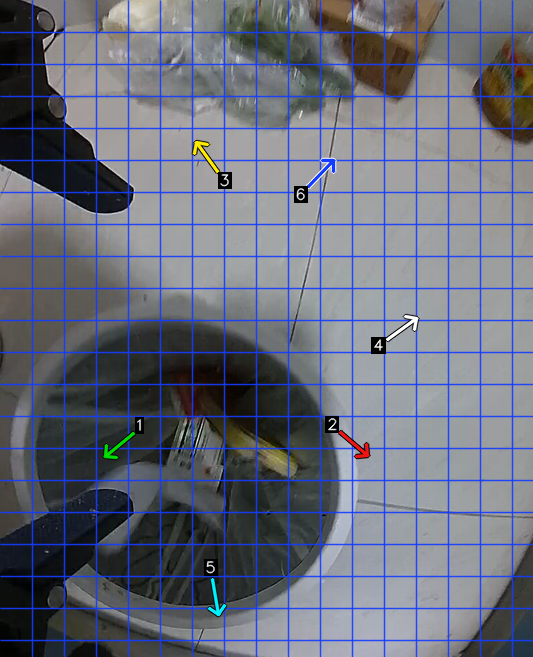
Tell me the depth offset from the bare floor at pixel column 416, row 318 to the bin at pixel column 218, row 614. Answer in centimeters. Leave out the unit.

-28.2

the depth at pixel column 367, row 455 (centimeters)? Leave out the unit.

45.8

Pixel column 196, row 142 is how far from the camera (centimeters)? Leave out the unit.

49.6

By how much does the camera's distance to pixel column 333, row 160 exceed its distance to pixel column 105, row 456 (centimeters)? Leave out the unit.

22.4

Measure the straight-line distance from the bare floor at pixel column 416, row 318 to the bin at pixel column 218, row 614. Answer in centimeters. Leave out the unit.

44.0

